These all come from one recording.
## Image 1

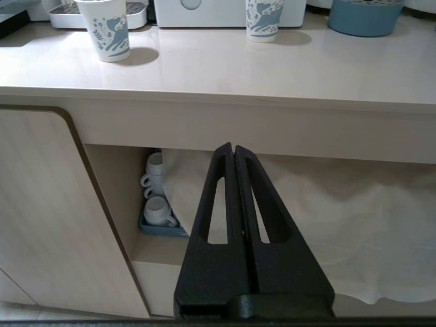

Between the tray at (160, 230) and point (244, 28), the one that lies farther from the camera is the tray at (160, 230).
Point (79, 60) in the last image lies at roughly 47.9 centimetres from the camera.
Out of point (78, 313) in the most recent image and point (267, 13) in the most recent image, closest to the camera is point (267, 13) in the most recent image.
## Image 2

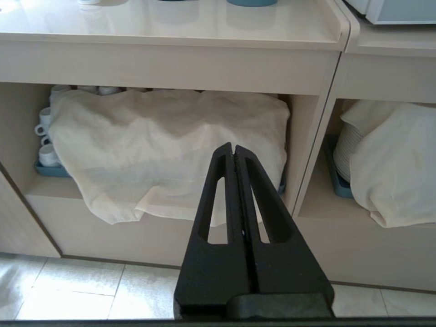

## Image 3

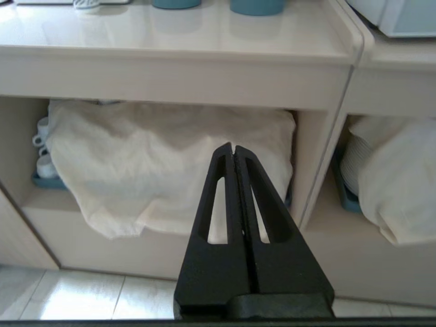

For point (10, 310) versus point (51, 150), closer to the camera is point (51, 150).
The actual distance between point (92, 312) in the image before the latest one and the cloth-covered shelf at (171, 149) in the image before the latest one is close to 67.0 centimetres.
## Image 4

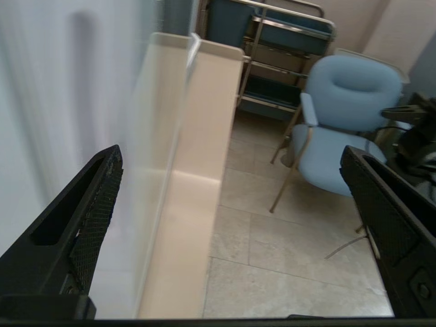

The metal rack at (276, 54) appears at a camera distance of 207.0 centimetres.
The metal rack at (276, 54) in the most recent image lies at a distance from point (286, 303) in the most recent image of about 157.0 centimetres.
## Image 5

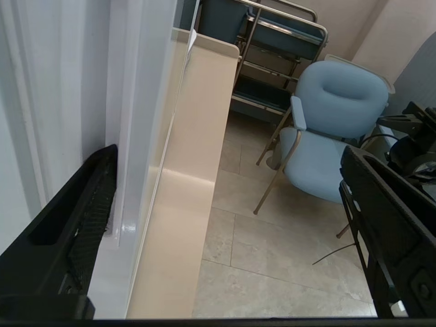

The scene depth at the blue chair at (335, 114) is 166.4 centimetres.
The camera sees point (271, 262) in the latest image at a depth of 154.3 centimetres.
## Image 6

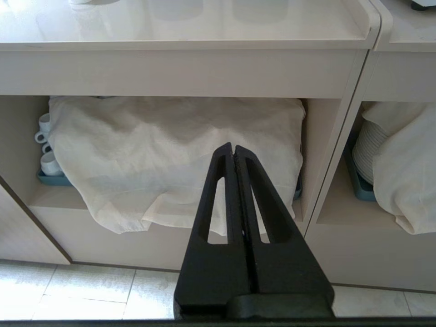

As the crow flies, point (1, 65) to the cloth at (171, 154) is 40.3 centimetres.
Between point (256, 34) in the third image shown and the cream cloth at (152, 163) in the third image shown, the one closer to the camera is point (256, 34) in the third image shown.
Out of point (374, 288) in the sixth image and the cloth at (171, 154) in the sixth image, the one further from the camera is point (374, 288) in the sixth image.
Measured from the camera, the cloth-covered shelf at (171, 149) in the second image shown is 83.4 centimetres away.
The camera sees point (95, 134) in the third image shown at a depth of 84.2 centimetres.
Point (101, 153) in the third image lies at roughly 83.6 centimetres from the camera.
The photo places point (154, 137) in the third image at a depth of 79.4 centimetres.
